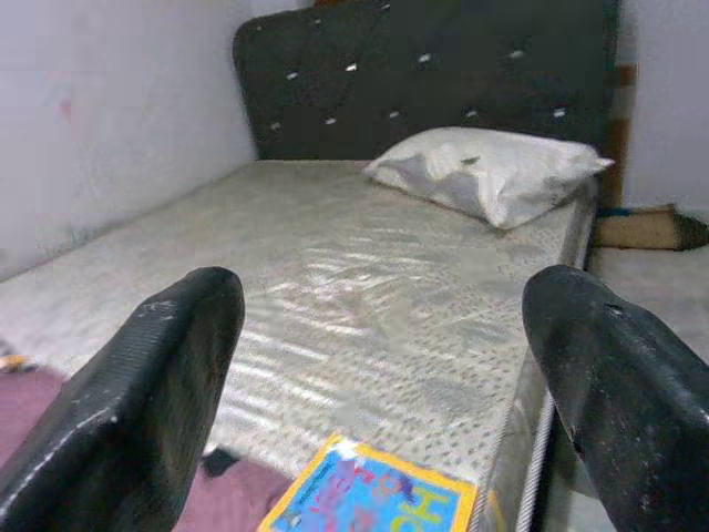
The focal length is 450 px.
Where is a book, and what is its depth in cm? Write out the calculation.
Pixel: (372, 497)
Edge pixels: (293, 483), (473, 483)
Span in pixels = 473 - 293 = 180 px
True span ~ 19.6 cm
Distance = focal length * true span / span in pixels = 450 * 19.6 / 180 = 49.0 cm
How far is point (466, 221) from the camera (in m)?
1.089
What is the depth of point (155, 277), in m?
1.066
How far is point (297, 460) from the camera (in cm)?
55.0
